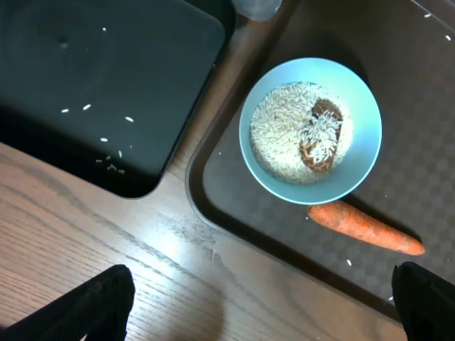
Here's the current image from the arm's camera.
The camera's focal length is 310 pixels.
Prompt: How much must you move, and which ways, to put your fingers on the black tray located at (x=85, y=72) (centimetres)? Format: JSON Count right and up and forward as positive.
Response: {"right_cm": -16.0, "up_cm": 3.1, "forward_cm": 21.5}

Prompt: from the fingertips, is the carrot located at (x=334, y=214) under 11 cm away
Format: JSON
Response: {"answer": false}

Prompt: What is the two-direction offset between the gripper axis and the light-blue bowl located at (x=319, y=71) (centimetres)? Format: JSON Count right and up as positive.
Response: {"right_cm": 4.9, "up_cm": 3.2}

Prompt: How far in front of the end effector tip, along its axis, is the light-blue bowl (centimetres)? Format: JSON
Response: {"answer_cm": 20.7}

